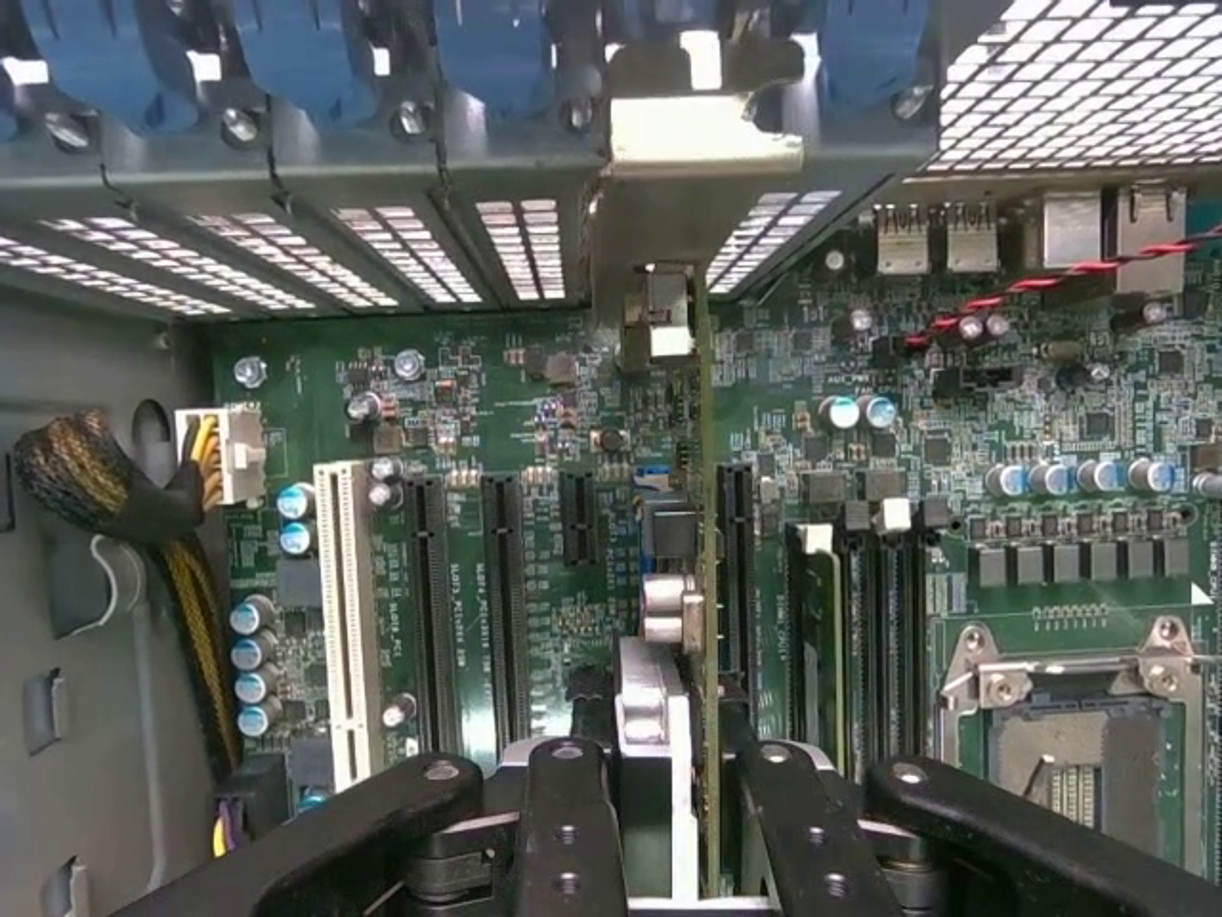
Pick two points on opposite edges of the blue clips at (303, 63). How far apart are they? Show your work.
Real size ≈ 1.3 cm
Edge pixels: (247, 63), (371, 63)
Size in pixels = 371 - 247 = 124 px
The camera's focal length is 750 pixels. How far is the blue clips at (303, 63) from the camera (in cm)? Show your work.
Distance = focal length × real size / size in pixels = 750 × 1.3 / 124 = 7.9 cm
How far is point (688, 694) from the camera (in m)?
0.13
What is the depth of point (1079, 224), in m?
0.17
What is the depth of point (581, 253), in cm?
14.1
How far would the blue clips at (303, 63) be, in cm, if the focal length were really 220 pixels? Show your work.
Distance = focal length × real size / size in pixels = 220 × 1.3 / 124 = 2.3 cm
